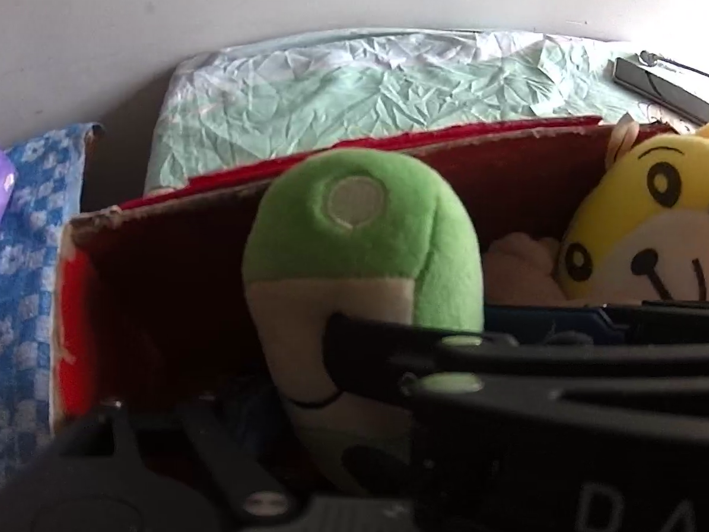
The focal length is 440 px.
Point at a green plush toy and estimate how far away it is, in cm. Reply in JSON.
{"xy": [360, 233], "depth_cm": 10.5}
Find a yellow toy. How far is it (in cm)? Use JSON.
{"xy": [680, 222], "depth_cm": 15.0}
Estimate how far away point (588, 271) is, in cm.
18.2
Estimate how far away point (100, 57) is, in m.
0.38
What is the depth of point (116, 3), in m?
0.34
